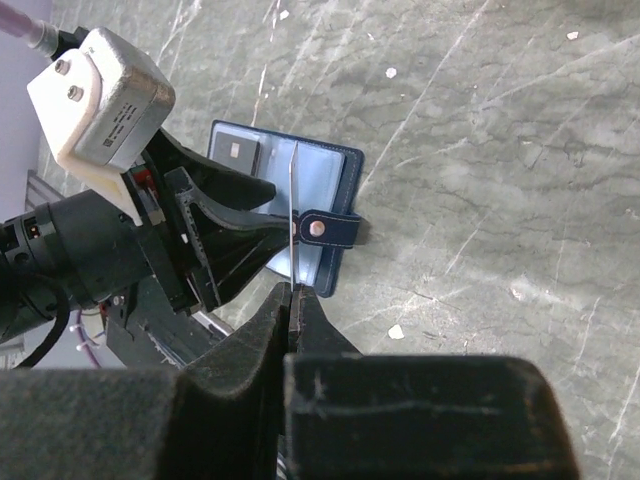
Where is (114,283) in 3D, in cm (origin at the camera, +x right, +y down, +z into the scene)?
(-10.8, 2.3, 22.4)

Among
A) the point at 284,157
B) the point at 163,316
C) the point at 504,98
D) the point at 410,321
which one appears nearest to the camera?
the point at 504,98

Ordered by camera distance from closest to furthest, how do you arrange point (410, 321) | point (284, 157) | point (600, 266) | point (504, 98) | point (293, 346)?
point (293, 346), point (600, 266), point (504, 98), point (410, 321), point (284, 157)

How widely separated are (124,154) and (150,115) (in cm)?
1.9

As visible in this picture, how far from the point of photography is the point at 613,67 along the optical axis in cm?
19.4

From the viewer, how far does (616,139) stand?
19.4 centimetres

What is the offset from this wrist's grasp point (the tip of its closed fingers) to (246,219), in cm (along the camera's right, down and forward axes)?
(-3.3, -3.0, 9.6)

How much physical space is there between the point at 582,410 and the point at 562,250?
0.08 meters

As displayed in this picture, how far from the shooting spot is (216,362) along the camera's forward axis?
7.9 cm

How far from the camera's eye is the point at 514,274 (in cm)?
22.4

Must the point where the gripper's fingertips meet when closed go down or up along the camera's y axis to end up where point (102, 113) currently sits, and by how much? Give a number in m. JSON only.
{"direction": "up", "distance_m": 0.063}

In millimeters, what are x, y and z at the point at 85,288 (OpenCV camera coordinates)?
(-118, 24, 216)

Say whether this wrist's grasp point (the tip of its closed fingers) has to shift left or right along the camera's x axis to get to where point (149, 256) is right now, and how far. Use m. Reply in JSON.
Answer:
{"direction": "left", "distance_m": 0.076}

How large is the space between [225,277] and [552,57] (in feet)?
0.68

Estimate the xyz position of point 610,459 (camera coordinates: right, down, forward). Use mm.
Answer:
(133, 101, 199)

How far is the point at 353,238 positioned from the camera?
10.91 inches

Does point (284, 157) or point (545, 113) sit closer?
point (545, 113)

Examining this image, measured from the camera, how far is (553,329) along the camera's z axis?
21.3 centimetres

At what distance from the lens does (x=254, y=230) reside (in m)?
0.26

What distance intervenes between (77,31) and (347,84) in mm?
168

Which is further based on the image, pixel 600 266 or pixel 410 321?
pixel 410 321

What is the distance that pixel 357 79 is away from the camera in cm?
28.3

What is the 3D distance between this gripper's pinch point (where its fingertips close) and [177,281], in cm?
11.2

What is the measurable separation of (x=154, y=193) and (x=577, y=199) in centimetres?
19.9

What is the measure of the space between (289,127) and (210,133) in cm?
8.5

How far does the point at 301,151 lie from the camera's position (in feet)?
0.99
